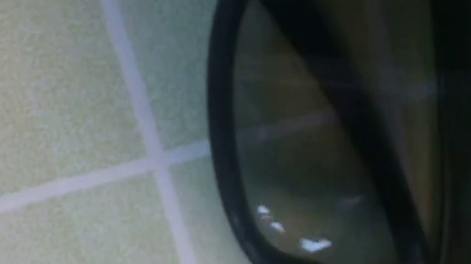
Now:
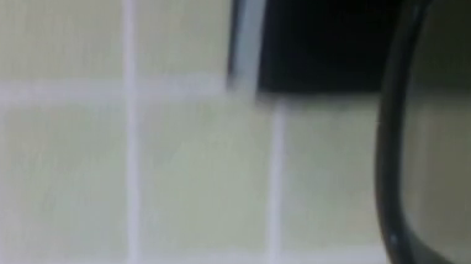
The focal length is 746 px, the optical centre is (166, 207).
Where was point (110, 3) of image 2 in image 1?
out of view
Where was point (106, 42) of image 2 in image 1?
out of view
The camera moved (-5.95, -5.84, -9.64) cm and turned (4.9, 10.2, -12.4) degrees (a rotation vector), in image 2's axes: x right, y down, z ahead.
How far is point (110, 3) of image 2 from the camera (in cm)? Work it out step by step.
Match in image 1: out of view, so can't triangulate
Depth by eye ≈ 20.1 cm
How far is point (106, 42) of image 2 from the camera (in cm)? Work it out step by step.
Match in image 1: out of view, so can't triangulate
Depth by eye ≈ 20.5 cm
